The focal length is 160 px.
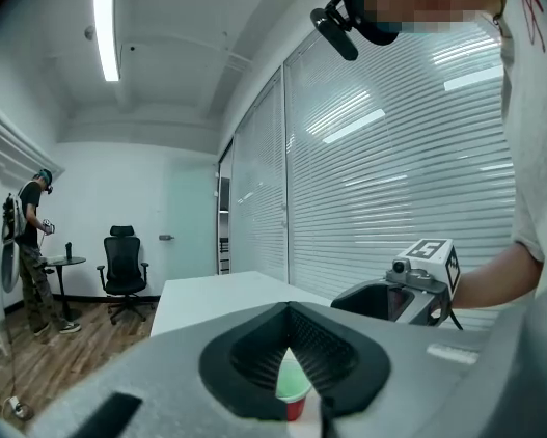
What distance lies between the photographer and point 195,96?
7.991 ft

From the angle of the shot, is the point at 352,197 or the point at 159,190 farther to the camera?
the point at 159,190

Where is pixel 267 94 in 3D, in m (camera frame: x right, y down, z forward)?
(-0.075, -1.162, 1.262)

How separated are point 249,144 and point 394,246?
1.49 m

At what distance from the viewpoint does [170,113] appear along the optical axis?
8.128ft

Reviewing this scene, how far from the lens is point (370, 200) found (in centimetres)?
49.6

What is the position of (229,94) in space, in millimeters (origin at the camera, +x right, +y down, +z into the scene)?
(-867, -2388, 2558)

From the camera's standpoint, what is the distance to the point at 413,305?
12.1 centimetres

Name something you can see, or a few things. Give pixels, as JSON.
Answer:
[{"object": "green cup", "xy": [293, 386]}, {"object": "standing person", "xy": [36, 251]}]

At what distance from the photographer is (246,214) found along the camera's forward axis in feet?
4.58

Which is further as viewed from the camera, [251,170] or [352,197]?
[251,170]

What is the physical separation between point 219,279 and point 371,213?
901 mm

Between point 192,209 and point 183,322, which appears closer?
point 183,322

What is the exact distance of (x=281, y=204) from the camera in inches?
36.28

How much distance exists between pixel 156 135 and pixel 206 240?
2.12 meters

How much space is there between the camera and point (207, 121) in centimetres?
284.3

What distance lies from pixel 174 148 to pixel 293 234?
2.82 metres

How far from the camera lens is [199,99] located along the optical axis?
243.4 centimetres
